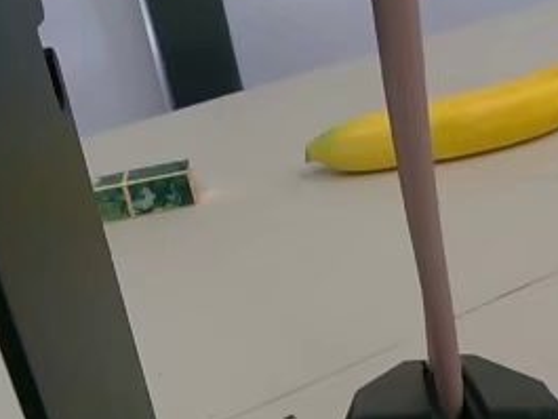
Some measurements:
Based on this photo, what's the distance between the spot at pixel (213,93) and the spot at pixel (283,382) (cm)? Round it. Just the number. 51
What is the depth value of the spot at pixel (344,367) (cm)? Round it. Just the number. 32
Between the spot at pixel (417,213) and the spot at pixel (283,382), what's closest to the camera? spot at pixel (417,213)
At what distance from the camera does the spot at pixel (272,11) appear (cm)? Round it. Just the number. 80
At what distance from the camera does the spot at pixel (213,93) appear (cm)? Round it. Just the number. 80
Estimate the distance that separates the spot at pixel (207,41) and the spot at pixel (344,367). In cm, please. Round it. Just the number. 52
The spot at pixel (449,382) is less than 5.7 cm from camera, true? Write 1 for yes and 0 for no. 0
